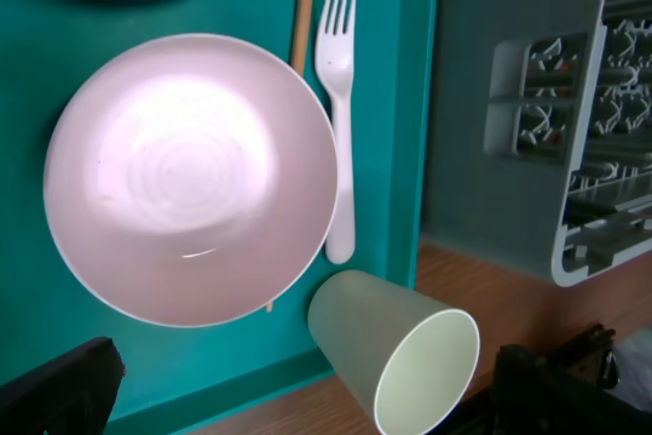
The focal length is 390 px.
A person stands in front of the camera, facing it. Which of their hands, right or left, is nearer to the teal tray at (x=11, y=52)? Right.
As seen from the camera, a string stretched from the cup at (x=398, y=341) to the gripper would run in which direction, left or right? Left.
